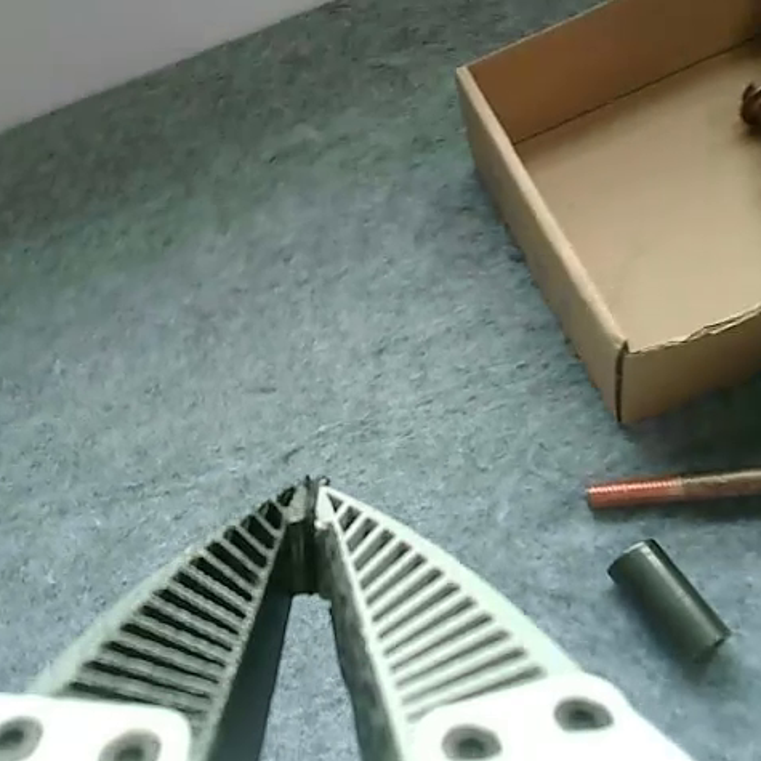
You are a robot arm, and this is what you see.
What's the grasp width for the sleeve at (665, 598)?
1.6 cm.

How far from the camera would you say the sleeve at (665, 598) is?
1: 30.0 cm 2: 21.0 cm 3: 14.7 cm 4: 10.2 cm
2

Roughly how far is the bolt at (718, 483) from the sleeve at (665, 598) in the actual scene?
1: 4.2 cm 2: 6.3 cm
1

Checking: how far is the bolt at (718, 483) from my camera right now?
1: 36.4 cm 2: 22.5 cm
2

